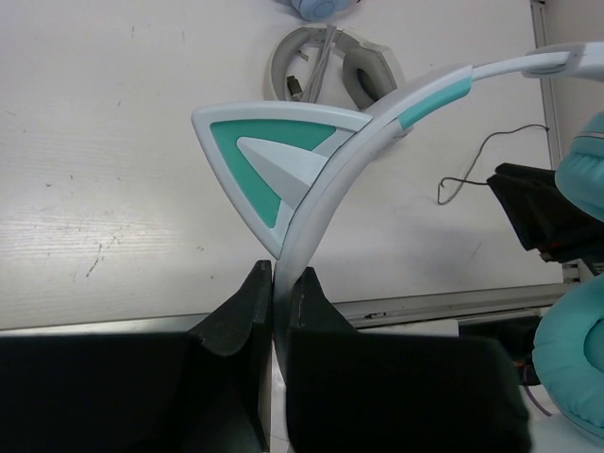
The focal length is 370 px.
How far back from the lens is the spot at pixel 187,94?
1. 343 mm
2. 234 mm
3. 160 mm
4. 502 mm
4.
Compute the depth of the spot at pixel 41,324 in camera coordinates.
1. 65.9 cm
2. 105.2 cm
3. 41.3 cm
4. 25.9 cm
3.
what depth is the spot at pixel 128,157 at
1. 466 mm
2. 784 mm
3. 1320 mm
1.
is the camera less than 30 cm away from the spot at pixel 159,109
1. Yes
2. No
2.
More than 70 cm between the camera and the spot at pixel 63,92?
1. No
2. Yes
1.
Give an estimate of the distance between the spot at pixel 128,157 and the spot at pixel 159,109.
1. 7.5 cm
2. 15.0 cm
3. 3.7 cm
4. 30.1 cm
1.
